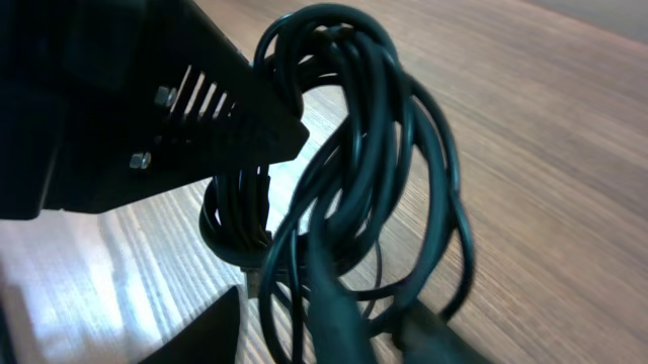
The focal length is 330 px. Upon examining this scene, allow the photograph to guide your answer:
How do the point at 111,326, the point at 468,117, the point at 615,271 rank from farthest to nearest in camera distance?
the point at 468,117, the point at 111,326, the point at 615,271

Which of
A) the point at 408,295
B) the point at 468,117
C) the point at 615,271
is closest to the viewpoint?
the point at 408,295

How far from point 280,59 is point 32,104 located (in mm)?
72

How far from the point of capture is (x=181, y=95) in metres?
0.085

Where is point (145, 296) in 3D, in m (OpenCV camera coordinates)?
(-0.168, 0.111, 0.313)

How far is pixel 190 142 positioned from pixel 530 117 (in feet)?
1.263

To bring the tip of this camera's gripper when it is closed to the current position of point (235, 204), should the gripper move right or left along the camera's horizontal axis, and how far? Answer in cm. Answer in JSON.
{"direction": "left", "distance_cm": 3.5}

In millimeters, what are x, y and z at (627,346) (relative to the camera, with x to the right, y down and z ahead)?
(230, 124, 245)

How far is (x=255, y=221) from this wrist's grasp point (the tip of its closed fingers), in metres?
0.055

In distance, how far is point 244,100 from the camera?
0.335ft

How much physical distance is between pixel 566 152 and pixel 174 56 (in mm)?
388

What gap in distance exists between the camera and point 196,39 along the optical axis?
78 mm

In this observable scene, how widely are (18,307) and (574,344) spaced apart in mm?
502

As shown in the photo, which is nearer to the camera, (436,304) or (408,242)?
(436,304)

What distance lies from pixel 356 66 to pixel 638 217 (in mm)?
340

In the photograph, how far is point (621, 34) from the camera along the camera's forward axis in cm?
41.1

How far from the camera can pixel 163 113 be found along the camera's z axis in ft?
0.278

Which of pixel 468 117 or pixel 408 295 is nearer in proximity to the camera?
pixel 408 295

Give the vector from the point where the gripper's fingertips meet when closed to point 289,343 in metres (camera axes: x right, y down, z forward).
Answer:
(-0.026, 0.101, 0.179)

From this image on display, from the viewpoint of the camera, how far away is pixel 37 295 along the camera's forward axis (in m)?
0.329

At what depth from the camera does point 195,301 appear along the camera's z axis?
304 millimetres

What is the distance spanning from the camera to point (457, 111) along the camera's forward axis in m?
0.382

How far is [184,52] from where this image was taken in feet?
0.255

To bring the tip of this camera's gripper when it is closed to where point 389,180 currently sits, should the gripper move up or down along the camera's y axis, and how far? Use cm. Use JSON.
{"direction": "up", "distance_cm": 3.5}

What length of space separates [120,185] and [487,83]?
0.420 meters

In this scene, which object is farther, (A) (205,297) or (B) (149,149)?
(A) (205,297)

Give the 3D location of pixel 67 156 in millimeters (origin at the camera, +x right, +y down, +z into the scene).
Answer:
(-58, -6, 75)
